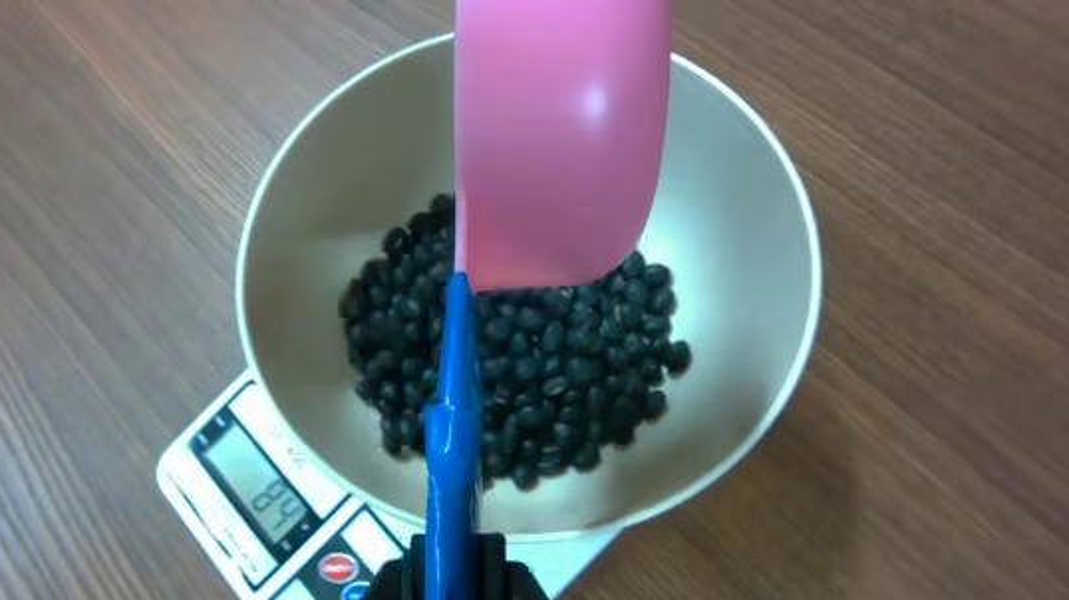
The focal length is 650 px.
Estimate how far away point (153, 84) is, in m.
0.365
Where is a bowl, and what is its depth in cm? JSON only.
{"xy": [360, 167], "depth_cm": 23.4}
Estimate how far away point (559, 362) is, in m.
0.227
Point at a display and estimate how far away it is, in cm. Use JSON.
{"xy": [251, 475], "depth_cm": 26.2}
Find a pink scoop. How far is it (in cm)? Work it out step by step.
Location: (559, 60)
Opposite edges: (456, 145), (662, 145)
Size in the image = 662 - 456 = 206 px
Real size ≈ 3.6 cm
Depth = focal length * real size / size in the image = 650 * 3.6 / 206 = 11.4 cm
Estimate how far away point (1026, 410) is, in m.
0.250
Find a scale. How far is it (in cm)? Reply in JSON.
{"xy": [299, 543], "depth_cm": 25.0}
